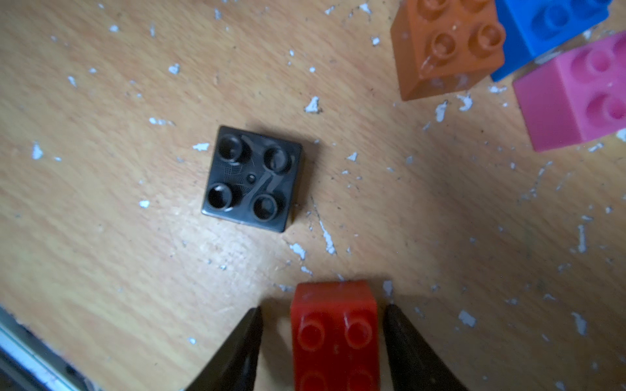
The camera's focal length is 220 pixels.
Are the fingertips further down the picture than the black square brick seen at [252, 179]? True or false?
True.
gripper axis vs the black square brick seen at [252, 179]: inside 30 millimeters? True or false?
false
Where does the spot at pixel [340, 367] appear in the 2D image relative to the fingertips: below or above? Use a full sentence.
In the 2D image, the spot at pixel [340, 367] is below the fingertips.
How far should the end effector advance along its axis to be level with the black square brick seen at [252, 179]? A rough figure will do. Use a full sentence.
Along where the gripper points, the separation between its tips and the black square brick seen at [252, 179] is 1 centimeter.
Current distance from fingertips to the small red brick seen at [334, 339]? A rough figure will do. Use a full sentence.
Measured at the fingertips, my distance to the small red brick seen at [334, 339] is 2 centimeters.
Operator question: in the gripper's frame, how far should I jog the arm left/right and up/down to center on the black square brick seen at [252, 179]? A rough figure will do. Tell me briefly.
It's 2 centimeters to the left and 6 centimeters up.
